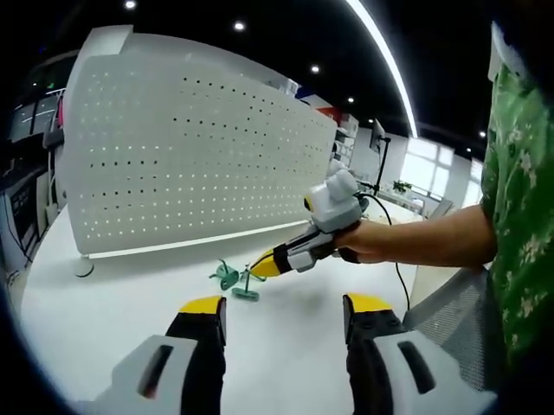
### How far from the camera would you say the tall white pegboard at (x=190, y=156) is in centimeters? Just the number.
29.8

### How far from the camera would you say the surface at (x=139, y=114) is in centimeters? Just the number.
19.8

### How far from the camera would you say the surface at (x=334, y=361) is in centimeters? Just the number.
17.3

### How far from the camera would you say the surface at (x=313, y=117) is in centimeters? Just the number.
47.1

